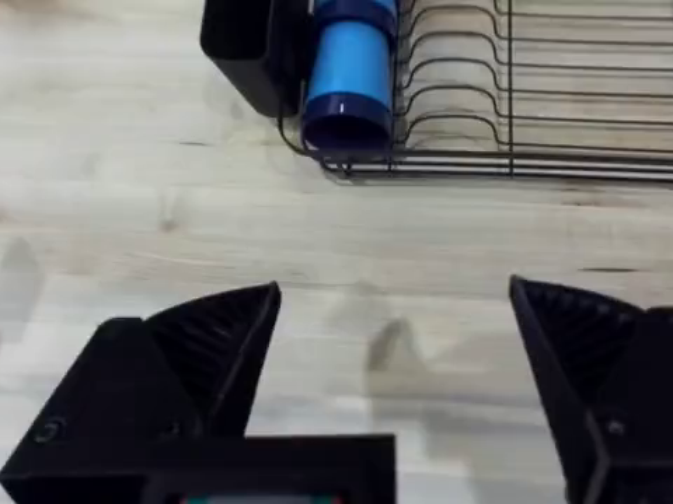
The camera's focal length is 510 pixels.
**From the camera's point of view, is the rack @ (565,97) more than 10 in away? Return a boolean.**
true

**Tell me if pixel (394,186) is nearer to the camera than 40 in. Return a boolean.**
true

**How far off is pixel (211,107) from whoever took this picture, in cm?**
52.5

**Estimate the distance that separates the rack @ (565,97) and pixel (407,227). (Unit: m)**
0.200

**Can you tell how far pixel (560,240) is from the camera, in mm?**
444

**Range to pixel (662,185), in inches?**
17.3

